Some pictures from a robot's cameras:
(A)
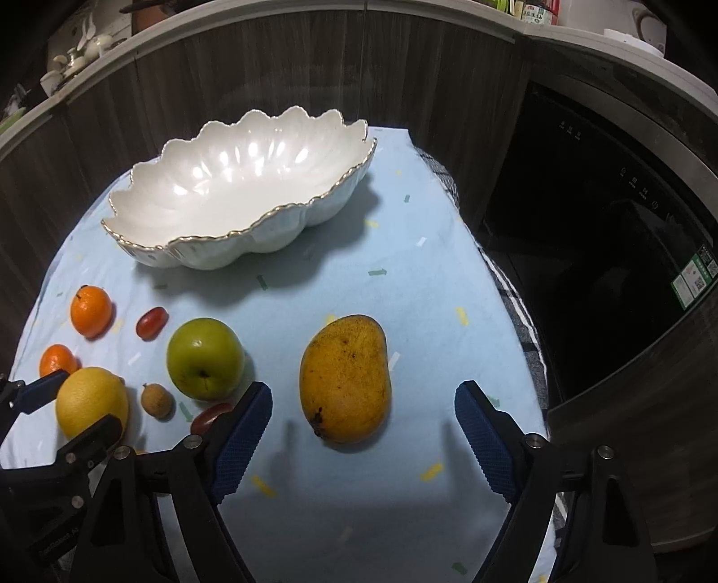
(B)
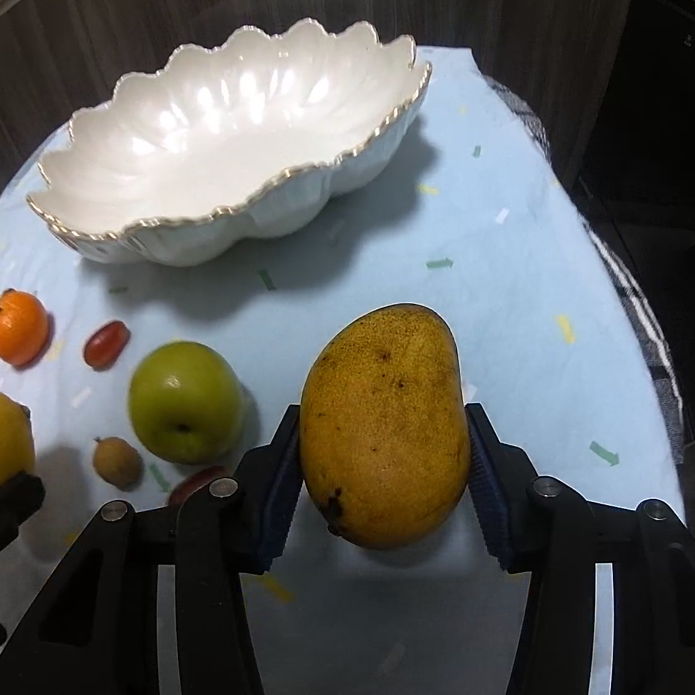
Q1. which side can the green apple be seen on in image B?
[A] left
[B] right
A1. [A] left

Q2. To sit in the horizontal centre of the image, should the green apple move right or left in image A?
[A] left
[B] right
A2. [B] right

